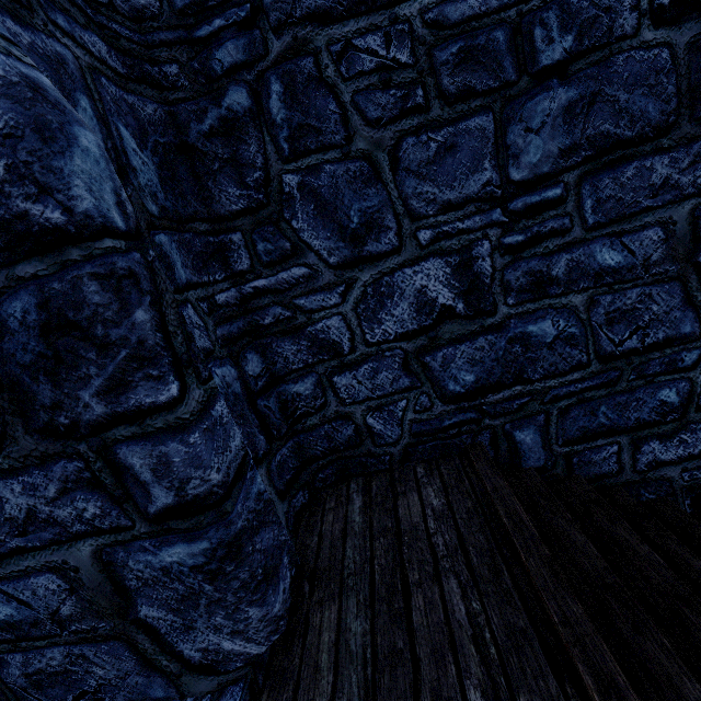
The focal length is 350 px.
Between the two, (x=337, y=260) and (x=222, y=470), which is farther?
(x=337, y=260)

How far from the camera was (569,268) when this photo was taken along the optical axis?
265 centimetres

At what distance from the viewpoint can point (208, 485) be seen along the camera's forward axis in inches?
58.6

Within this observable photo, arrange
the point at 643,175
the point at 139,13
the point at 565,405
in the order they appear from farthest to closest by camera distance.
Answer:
1. the point at 565,405
2. the point at 643,175
3. the point at 139,13

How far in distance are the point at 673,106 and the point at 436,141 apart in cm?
157

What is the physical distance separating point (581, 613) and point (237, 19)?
12.7 ft

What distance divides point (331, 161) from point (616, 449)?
10.9ft

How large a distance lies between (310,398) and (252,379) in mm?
552

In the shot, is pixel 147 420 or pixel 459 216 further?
pixel 459 216

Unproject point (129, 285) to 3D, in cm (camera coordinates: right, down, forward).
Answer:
(-83, -24, 131)

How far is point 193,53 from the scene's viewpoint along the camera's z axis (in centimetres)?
238

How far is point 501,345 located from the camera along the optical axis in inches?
112

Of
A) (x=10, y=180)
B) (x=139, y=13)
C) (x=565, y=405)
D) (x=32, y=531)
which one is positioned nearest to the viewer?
(x=10, y=180)

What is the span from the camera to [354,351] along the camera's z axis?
2.90 meters

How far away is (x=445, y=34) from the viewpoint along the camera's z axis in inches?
90.6

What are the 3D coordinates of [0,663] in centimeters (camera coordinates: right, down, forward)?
(-173, 155, 174)

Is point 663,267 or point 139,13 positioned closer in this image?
point 139,13

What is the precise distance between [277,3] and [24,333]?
8.33ft

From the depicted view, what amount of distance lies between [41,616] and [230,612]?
0.90 m

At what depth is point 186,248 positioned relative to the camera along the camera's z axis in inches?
91.8

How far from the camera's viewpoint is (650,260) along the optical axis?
2609 millimetres

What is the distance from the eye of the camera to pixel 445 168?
2.51m

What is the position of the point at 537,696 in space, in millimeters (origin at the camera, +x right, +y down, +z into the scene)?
(726, 1344, 1363)
